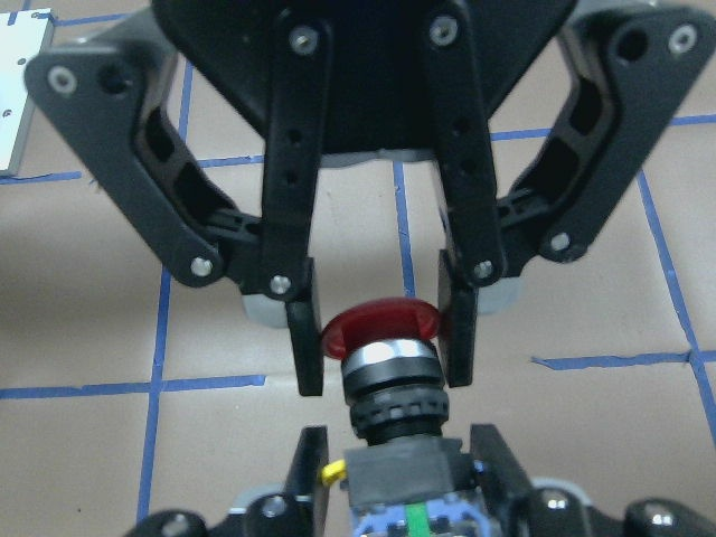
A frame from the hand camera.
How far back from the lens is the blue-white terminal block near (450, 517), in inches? 4.2 in.
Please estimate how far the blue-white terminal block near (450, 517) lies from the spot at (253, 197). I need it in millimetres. 477 mm.
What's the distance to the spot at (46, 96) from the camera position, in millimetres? 104 mm.
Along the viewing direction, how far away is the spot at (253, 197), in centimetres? 54.8 cm.
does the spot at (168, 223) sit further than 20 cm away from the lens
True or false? False.
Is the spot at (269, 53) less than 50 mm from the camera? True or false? False.
